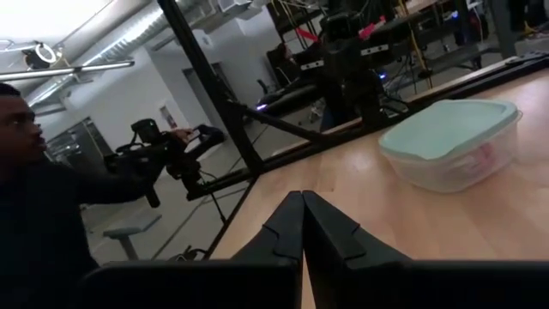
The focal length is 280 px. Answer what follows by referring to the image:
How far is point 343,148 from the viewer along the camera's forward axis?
0.72m

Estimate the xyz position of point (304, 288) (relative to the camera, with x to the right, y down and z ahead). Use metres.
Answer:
(0.035, 0.164, 0.342)

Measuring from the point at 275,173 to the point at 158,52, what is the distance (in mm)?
4258

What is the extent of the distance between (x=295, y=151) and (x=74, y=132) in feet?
15.35

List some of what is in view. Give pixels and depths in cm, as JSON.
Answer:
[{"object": "container", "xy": [446, 129], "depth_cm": 40.7}, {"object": "bandage", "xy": [483, 160], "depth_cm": 35.8}]

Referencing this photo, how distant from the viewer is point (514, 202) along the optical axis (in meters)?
0.31

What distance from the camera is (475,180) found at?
14.58 inches

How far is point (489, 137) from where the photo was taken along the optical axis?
1.128 feet

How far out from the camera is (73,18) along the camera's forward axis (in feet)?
10.81

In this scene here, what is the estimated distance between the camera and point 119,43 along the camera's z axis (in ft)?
12.55

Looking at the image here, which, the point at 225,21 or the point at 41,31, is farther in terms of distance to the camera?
the point at 225,21

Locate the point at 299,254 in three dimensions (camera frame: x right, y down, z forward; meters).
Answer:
(0.005, 0.022, 0.062)

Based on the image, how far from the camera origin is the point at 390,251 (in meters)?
0.06

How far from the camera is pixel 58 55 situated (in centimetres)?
359.2

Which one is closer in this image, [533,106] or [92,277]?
[92,277]

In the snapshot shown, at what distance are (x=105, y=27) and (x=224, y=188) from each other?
377.5 cm

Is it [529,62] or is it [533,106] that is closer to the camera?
[533,106]
